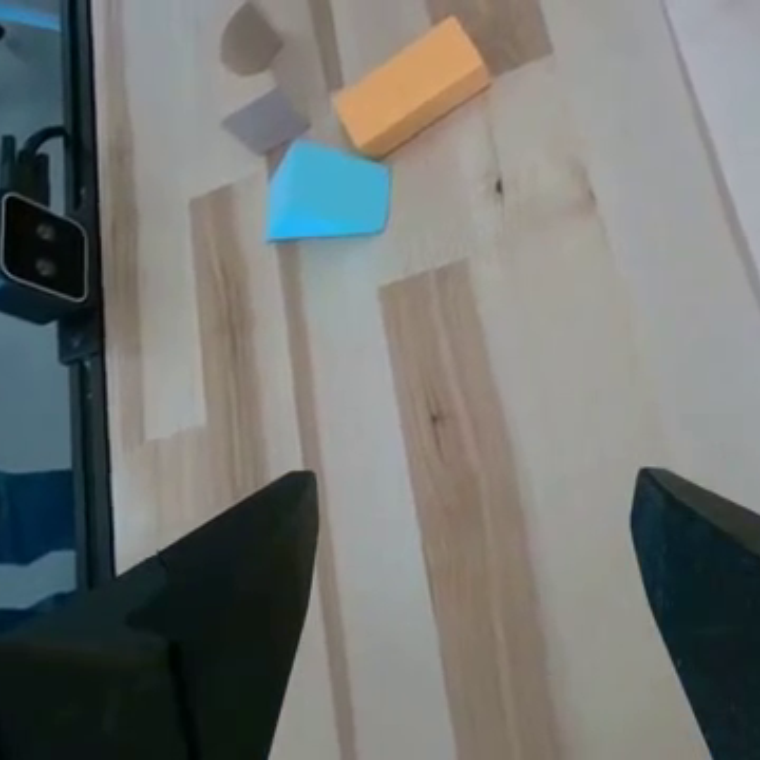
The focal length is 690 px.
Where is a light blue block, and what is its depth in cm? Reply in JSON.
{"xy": [328, 195], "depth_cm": 27.5}
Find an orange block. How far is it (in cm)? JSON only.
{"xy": [410, 85], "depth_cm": 27.5}
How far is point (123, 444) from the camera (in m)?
0.307
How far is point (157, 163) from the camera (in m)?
0.337
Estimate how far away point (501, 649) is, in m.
0.231
